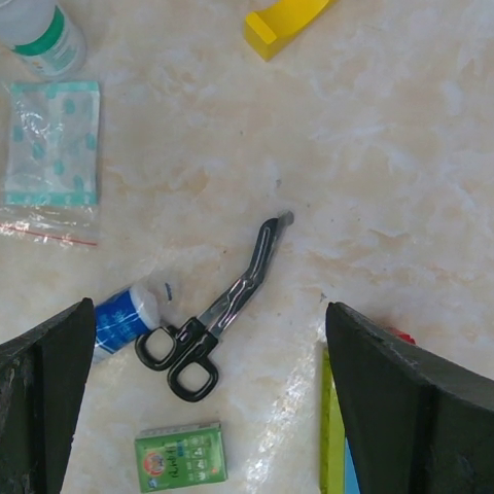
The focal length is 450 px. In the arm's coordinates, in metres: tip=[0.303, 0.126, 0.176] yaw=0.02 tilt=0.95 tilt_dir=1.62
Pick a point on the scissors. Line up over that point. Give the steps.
Scissors: at (195, 337)
Going straight down, the gripper lands at: (223, 299)
Offset right in the image ≈ -0.020 m
Offset up in the image ≈ -0.027 m
Image right, in the arm's axes = (cos(yaw), sin(yaw)) = (cos(0.02), sin(0.02)) = (1.000, 0.020)
Image up, in the arm's axes = (-sin(yaw), cos(yaw)) = (-0.020, 1.000)
Move = offset right · image right + offset up · image up = -0.020 · (1.000, 0.020) + (-0.027) · (-0.020, 1.000) = (-0.019, -0.027) m
Goal = tip + move = (0.303, 0.126) + (-0.019, -0.027) = (0.284, 0.099) m
Distance to move = √((-0.019)² + (-0.027)²) = 0.033 m
Lined up already (within 0.02 m)? 0.033 ≥ 0.02, so no
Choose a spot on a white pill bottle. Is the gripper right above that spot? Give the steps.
White pill bottle: at (31, 25)
Going straight down, the gripper lands at: (223, 299)
Offset right in the image ≈ -0.112 m
Offset up in the image ≈ 0.160 m
Image right, in the arm's axes = (cos(yaw), sin(yaw)) = (cos(0.02), sin(0.02)) = (1.000, 0.020)
Image up, in the arm's axes = (-sin(yaw), cos(yaw)) = (-0.020, 1.000)
Move = offset right · image right + offset up · image up = -0.112 · (1.000, 0.020) + 0.160 · (-0.020, 1.000) = (-0.115, 0.158) m
Goal = tip + move = (0.303, 0.126) + (-0.115, 0.158) = (0.188, 0.284) m
Distance to move = √((-0.115)² + 0.158²) = 0.195 m
Lined up (within 0.02 m)? 0.195 ≥ 0.02, so no
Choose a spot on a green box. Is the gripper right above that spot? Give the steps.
Green box: at (180, 452)
Going straight down, the gripper lands at: (223, 299)
Offset right in the image ≈ -0.028 m
Offset up in the image ≈ -0.101 m
Image right, in the arm's axes = (cos(yaw), sin(yaw)) = (cos(0.02), sin(0.02)) = (1.000, 0.020)
Image up, in the arm's axes = (-sin(yaw), cos(yaw)) = (-0.020, 1.000)
Move = offset right · image right + offset up · image up = -0.028 · (1.000, 0.020) + (-0.101) · (-0.020, 1.000) = (-0.026, -0.102) m
Goal = tip + move = (0.303, 0.126) + (-0.026, -0.102) = (0.277, 0.024) m
Distance to move = √((-0.026)² + (-0.102)²) = 0.105 m
Lined up (within 0.02 m)? 0.105 ≥ 0.02, so no
